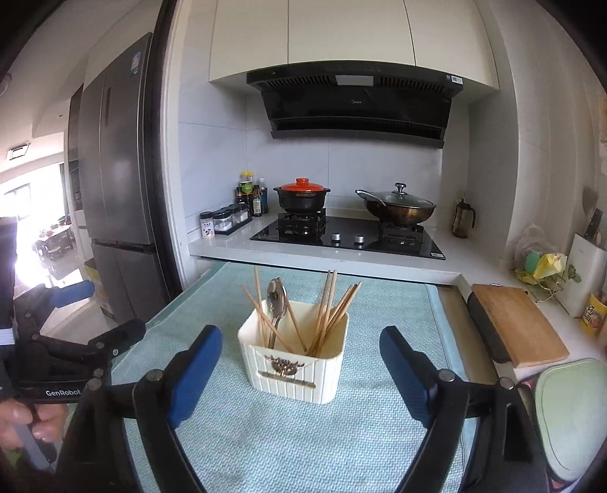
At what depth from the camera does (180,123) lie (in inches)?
27.67

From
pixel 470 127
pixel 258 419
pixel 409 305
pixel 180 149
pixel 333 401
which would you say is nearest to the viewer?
pixel 258 419

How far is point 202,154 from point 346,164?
72.3 centimetres

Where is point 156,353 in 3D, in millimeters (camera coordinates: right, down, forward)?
(-328, 208, 432)

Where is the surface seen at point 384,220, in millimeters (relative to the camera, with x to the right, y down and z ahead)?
(340, -168, 892)

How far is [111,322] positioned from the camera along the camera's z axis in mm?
1525

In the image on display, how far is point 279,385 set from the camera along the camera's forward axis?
1.144 feet

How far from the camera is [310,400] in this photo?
1.142 ft

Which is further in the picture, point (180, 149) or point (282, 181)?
point (282, 181)

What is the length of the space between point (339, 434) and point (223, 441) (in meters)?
0.185

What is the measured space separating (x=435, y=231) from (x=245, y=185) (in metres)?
1.022

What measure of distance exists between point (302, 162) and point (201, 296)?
90.4cm

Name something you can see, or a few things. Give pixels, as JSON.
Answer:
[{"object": "wooden cutting board", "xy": [516, 322]}]

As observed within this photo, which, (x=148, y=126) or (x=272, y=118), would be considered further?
(x=272, y=118)

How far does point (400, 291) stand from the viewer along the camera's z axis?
66.2 centimetres

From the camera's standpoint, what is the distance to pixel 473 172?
87.9cm

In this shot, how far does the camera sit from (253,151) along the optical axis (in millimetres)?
1239

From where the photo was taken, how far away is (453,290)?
2.142ft
